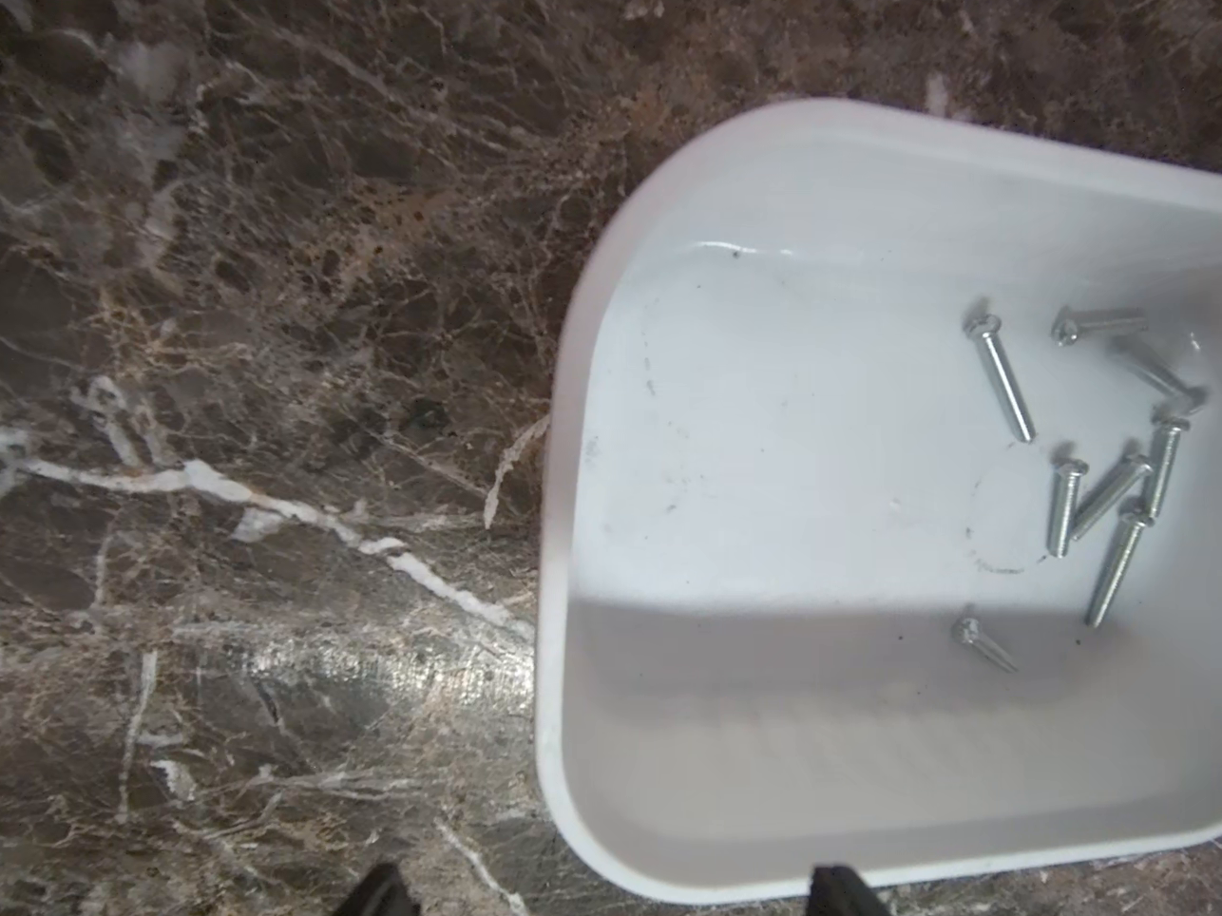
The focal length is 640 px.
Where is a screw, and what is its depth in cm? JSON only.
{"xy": [984, 331], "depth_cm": 18.8}
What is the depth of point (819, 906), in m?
0.086
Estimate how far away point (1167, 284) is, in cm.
19.2
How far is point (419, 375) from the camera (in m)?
0.162
